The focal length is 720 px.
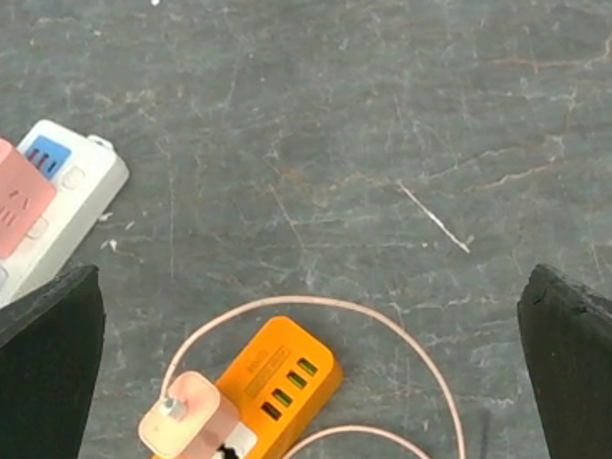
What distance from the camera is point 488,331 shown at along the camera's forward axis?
0.43 m

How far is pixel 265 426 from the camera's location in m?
0.40

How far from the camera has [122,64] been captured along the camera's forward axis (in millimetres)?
577

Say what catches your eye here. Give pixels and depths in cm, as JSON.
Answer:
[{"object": "pink plug", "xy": [185, 418], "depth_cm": 36.4}, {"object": "orange power strip", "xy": [288, 380], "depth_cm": 40.5}]

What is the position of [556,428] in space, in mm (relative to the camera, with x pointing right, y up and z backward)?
(44, -35, -128)

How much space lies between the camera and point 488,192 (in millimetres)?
467

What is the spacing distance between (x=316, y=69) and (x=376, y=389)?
0.24 m

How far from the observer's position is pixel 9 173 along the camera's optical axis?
0.45 m

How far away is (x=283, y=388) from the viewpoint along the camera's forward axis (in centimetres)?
40.4

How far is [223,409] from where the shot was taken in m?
0.38

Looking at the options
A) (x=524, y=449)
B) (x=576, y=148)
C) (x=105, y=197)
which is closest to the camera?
(x=524, y=449)

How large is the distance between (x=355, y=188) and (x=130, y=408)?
20.1 centimetres

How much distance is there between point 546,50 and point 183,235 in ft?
0.95

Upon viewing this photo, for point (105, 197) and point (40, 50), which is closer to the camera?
point (105, 197)

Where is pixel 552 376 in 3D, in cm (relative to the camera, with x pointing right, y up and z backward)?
(4.4, -2.6, -12.8)

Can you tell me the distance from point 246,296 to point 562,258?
0.653ft

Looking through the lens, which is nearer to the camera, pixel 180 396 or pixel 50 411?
pixel 50 411

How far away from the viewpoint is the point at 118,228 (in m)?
0.51
